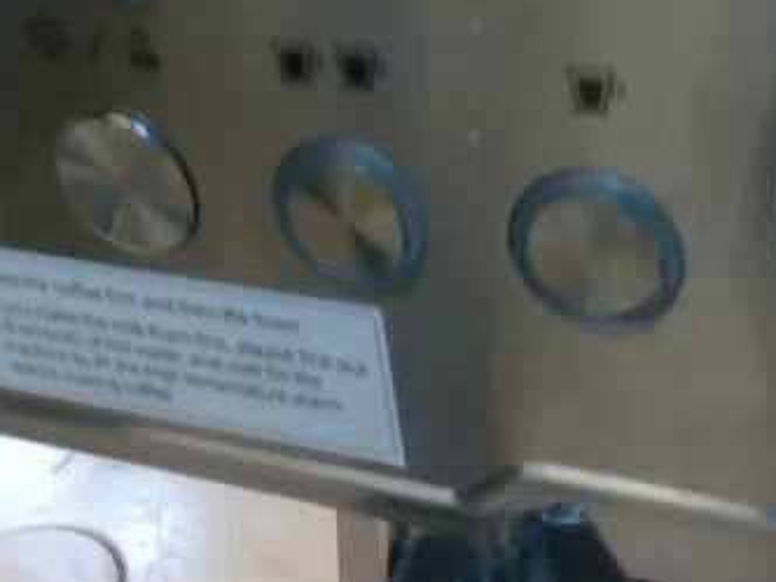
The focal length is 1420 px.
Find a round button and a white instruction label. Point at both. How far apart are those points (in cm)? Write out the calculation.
Round button: pixel (127, 185), depth ~ 17.6 cm
White instruction label: pixel (272, 365), depth ~ 18.3 cm
Gap across the image ~ 2.8 cm
Depth gap = 18.3 - 17.6 = 0.7 cm
Straight-line distance = sqrt(gap across the image**2 + depth gap**2) = sqrt(2.8**2 + 0.7**2) = 2.9 cm
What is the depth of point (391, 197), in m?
0.162
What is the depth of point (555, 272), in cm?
15.9
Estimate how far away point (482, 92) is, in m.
0.150
